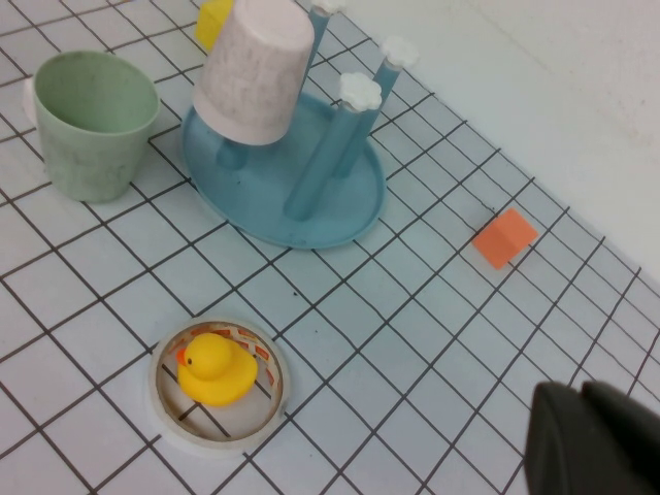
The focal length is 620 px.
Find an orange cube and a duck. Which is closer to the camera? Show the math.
Orange cube: at (505, 237), depth ~ 55.3 cm
Duck: at (215, 367), depth ~ 37.7 cm
Depths: 37.7 < 55.3
Closer: duck
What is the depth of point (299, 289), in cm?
47.9
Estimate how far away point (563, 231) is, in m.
0.642
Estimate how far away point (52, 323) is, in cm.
39.6
